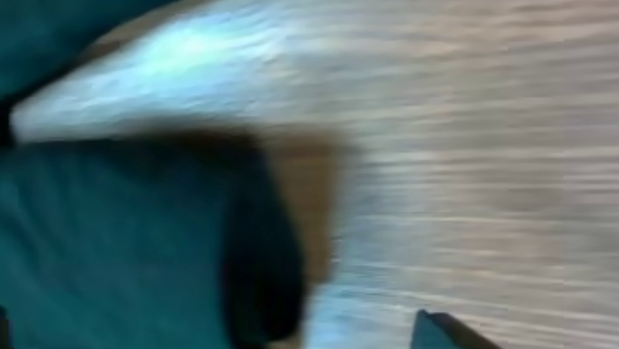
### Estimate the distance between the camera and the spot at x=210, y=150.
17.2 cm

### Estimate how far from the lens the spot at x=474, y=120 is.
14.3 cm

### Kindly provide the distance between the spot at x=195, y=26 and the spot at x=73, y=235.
8.3 cm

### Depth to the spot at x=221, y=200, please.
16.3 cm

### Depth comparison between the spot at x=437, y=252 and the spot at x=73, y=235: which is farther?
the spot at x=73, y=235

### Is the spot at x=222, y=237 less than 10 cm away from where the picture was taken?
no

